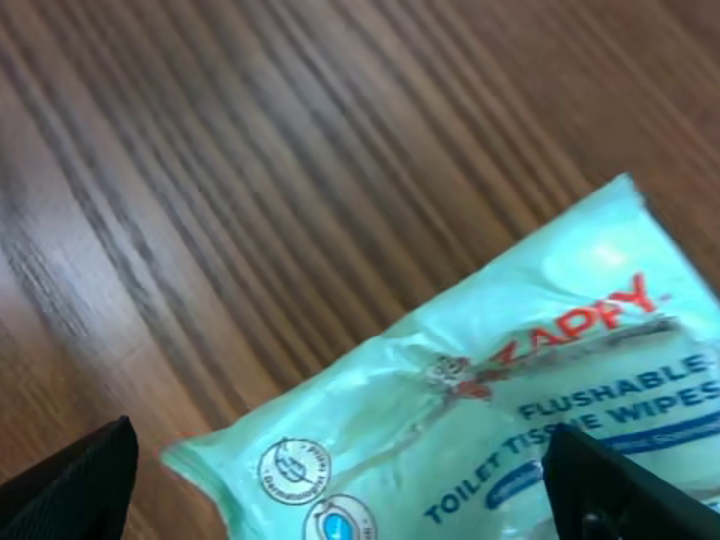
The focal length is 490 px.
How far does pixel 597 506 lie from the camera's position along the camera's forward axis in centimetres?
7.8

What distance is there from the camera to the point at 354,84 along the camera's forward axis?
128 millimetres

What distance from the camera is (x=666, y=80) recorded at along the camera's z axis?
0.123 m

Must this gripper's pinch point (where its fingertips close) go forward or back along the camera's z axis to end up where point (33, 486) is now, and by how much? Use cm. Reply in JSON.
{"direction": "back", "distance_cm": 3.0}

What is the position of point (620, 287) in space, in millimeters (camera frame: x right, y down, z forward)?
(62, 4, 118)

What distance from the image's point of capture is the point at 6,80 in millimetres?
135

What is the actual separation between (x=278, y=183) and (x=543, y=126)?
7.0 cm

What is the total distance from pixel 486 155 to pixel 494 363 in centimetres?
5.3

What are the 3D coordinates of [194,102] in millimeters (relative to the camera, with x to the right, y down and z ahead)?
(-46, -46, 132)

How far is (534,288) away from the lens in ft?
0.392

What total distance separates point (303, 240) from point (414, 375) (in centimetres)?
4.5

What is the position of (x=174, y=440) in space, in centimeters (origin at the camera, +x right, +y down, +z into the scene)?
(-5.1, 4.7, 13.2)

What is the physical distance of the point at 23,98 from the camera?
13.5 centimetres

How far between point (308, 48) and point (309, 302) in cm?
6.8

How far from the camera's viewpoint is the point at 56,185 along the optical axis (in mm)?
134

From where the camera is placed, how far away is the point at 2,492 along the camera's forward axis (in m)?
0.063

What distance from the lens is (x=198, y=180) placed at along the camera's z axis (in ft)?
0.432

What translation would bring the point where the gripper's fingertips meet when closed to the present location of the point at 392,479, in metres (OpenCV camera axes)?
(0.012, 0.015, 0.021)

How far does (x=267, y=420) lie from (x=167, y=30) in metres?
0.110

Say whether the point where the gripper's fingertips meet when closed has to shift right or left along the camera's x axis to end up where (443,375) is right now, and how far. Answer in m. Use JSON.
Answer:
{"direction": "right", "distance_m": 0.024}

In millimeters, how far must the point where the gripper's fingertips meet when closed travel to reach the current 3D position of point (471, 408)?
37

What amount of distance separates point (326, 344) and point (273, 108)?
6.5cm
